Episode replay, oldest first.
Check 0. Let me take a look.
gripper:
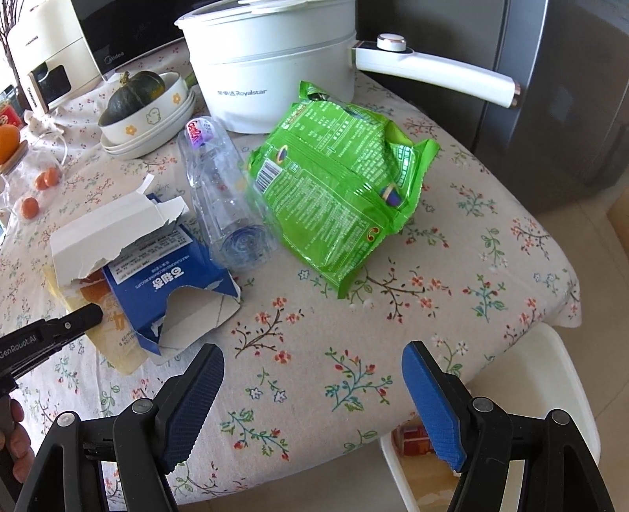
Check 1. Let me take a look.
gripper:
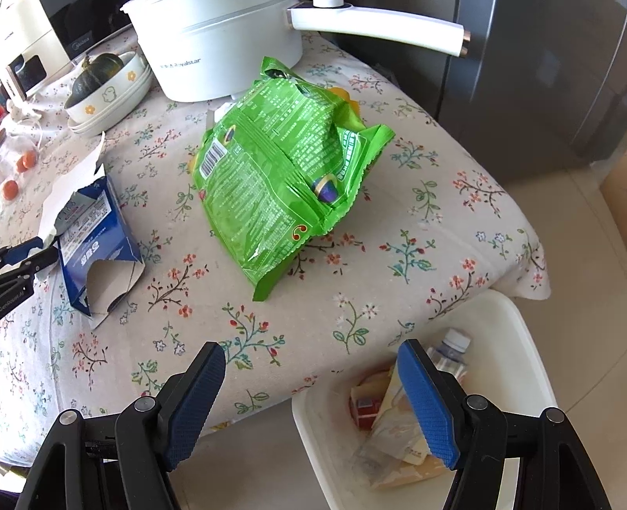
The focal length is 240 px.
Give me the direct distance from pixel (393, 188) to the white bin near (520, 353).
194 mm.

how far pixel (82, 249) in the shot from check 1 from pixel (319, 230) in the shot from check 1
217 mm.

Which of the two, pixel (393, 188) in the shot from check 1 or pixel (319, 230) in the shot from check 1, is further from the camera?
Pixel (393, 188) in the shot from check 1.

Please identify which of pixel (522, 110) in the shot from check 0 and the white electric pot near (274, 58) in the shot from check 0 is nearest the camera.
The white electric pot near (274, 58) in the shot from check 0.

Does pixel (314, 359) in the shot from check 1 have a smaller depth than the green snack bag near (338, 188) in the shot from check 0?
Yes.

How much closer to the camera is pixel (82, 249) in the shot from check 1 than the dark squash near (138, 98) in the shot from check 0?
94 mm.

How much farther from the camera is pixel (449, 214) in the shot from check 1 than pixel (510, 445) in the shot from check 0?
153 mm.

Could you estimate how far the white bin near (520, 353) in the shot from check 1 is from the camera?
201 mm.

